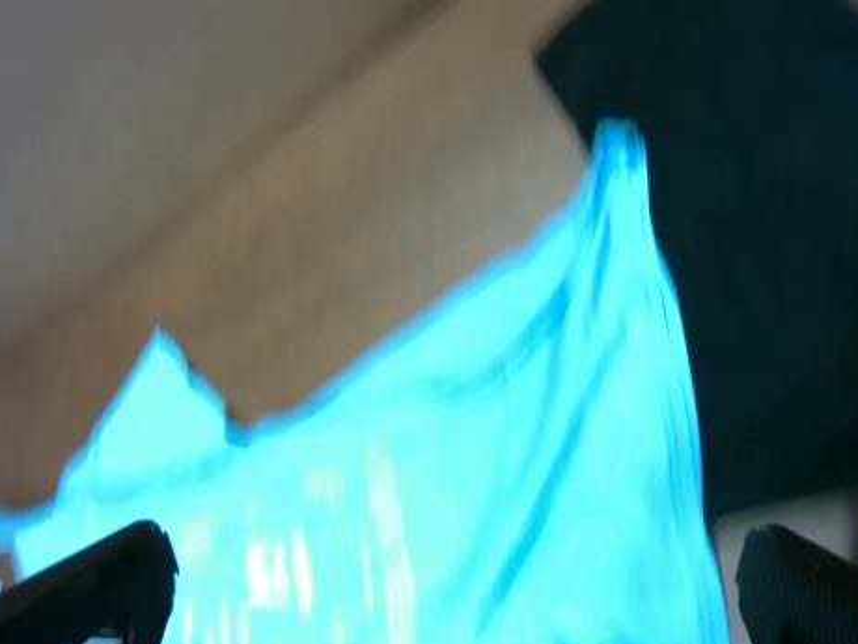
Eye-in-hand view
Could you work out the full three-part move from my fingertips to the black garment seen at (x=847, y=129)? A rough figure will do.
9 inches right, 1 inch up, 12 inches forward
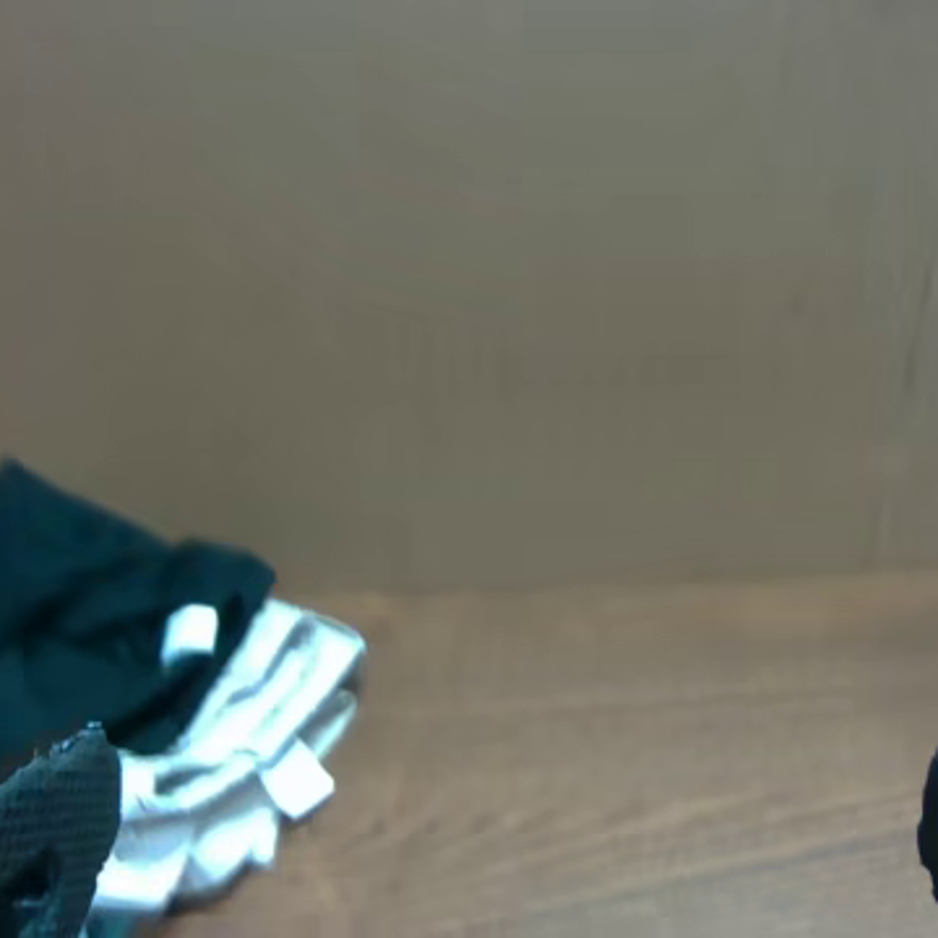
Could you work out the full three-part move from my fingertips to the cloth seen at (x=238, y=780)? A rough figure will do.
6 inches left, 10 inches down, 9 inches forward
